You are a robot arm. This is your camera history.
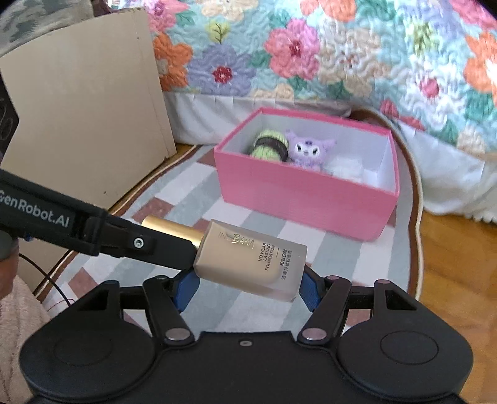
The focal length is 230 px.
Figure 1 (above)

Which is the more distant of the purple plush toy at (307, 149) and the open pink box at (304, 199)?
the purple plush toy
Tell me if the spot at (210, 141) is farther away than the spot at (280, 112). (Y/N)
Y
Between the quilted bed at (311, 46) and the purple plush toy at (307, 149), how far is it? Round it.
about 0.21 m
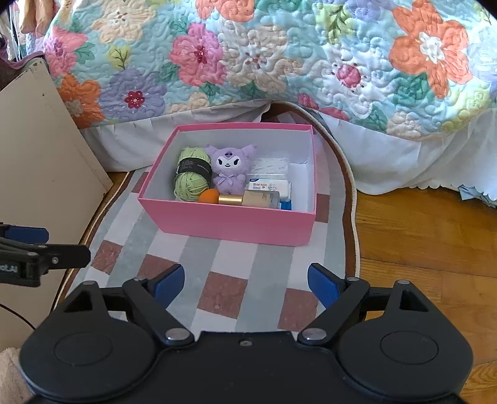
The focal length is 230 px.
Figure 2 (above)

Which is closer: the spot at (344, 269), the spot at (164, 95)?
the spot at (344, 269)
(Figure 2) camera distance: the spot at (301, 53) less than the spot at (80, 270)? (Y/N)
Y
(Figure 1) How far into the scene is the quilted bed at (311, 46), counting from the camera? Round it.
about 0.35 m
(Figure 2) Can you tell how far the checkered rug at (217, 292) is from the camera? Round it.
about 0.35 m
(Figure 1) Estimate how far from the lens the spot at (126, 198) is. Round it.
about 0.44 m
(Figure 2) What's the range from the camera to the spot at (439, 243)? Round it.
about 0.34 m
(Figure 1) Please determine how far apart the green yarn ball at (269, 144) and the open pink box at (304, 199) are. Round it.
about 0.14 m
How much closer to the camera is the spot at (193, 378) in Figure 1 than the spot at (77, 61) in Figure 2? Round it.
0.26 m
